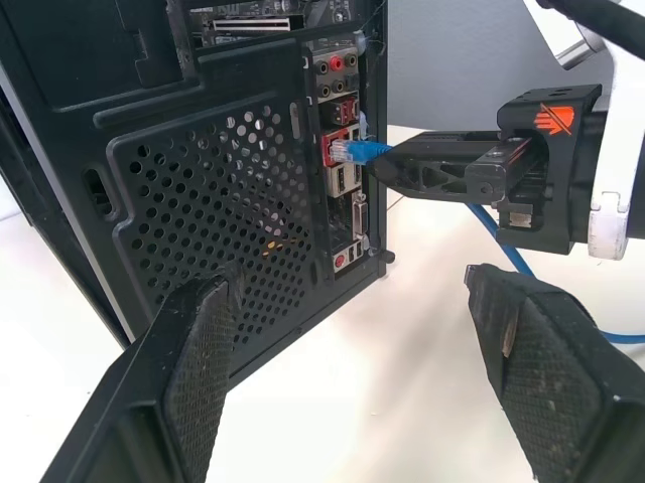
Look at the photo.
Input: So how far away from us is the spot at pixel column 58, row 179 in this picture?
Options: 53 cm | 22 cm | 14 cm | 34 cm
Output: 14 cm
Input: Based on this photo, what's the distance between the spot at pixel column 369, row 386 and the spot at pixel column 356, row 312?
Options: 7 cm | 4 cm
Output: 7 cm
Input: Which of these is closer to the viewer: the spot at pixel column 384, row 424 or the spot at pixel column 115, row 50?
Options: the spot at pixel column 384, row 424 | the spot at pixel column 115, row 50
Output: the spot at pixel column 115, row 50
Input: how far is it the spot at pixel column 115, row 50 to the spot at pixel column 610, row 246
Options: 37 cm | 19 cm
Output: 19 cm
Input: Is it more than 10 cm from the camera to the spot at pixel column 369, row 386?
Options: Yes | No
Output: Yes
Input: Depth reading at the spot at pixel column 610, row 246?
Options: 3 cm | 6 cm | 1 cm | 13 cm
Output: 13 cm
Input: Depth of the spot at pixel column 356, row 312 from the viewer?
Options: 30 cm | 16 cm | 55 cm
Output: 30 cm
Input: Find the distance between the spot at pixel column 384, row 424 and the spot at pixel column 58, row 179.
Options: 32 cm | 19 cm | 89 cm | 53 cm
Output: 19 cm
